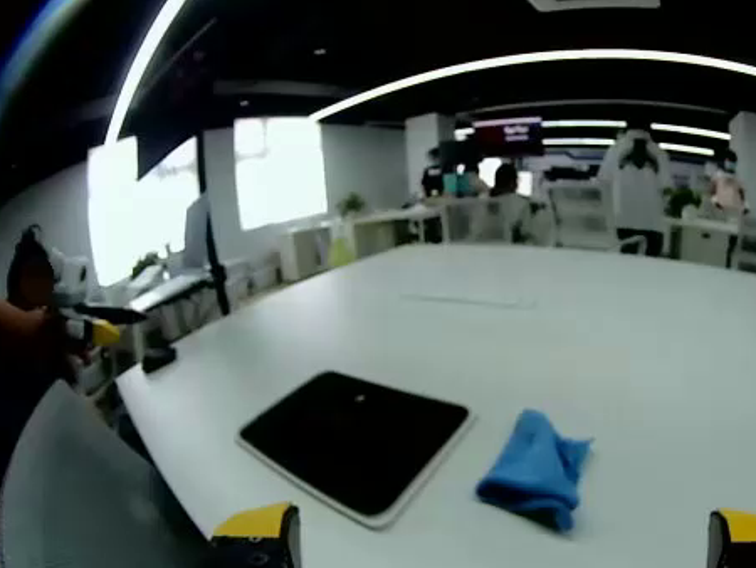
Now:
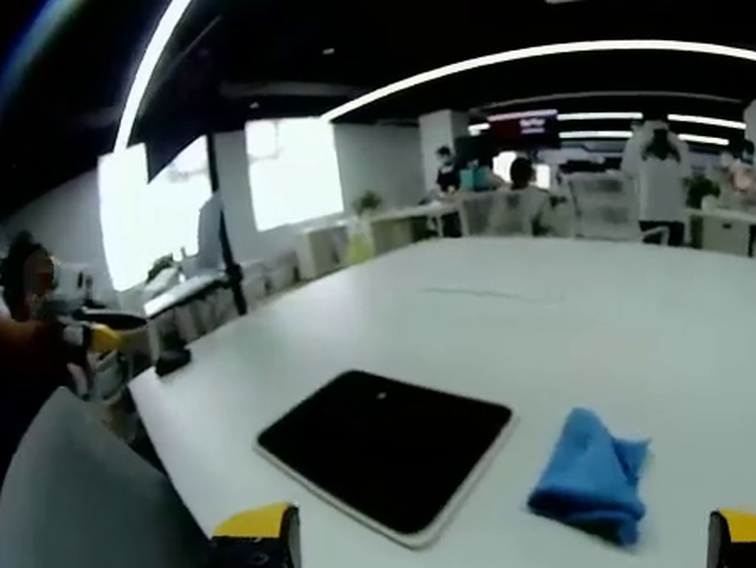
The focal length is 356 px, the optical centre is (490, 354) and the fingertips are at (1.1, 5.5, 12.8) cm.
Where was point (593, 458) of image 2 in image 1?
[539, 454]
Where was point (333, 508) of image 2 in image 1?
[306, 493]
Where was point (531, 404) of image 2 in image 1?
[490, 405]
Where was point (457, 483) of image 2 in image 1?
[416, 473]
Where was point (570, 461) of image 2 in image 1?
[517, 456]
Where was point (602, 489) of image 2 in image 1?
[544, 482]
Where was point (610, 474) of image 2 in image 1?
[552, 469]
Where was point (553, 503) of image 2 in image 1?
[499, 492]
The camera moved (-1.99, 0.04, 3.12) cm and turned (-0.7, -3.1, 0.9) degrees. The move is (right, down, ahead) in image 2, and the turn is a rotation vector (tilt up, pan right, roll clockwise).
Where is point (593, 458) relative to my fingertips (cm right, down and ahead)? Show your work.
Same point in image 1: (539, 454)
Lens distortion: too large to triangulate
Depth ≈ 23.1 cm
Right of the camera ≈ 7.1 cm
Down from the camera ≈ 7.1 cm
Offset = (right, down, depth) − fingertips = (7.1, 7.1, 23.1) − (1.1, 5.5, 12.8) = (6.0, 1.6, 10.3) cm
Between the fingers? no
